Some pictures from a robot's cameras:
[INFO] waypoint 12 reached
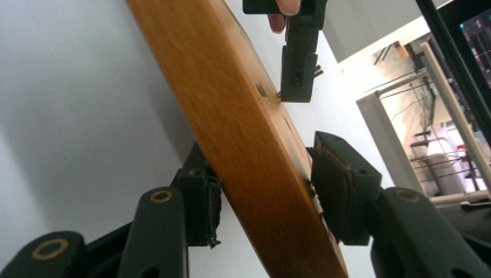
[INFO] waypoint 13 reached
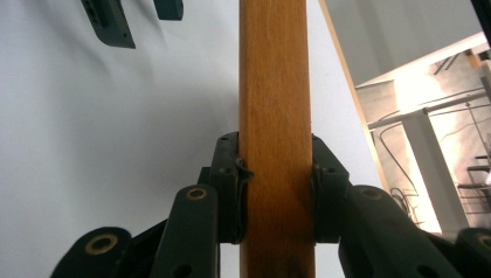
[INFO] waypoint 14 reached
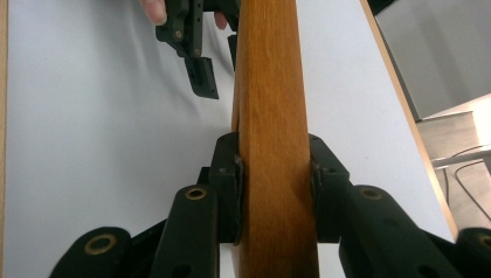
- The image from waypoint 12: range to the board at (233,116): 0.07 m
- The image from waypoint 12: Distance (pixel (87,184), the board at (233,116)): 0.09 m
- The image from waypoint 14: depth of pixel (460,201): 1.65 m
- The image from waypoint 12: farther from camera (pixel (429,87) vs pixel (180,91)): pixel (429,87)
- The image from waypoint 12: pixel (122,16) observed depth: 0.16 m
